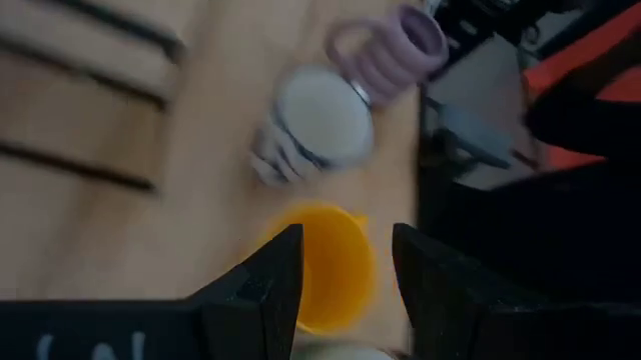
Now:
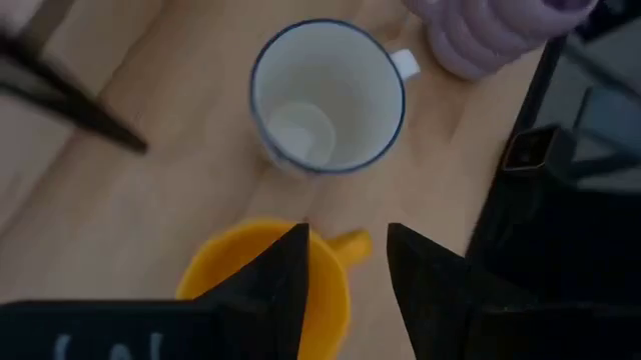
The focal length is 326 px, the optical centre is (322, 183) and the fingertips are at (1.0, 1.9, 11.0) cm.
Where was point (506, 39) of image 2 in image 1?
[399, 75]
